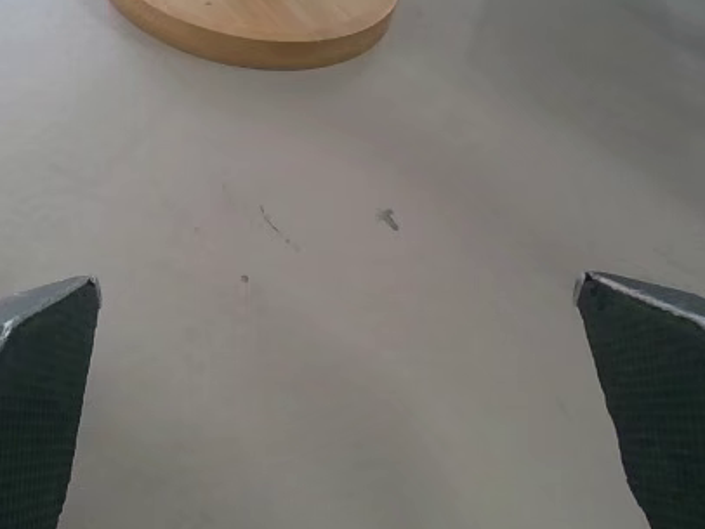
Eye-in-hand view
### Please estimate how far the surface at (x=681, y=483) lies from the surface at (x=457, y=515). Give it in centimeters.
It comes to 6.7 centimeters.

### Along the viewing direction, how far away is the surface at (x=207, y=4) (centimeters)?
I'd estimate 23.7 centimeters.

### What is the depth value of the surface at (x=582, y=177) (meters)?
0.238 meters.

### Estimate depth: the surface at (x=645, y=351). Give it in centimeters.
8.7 centimeters or so.

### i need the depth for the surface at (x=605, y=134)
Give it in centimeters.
Its depth is about 25.9 centimeters.

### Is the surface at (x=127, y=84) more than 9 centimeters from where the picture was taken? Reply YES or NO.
YES

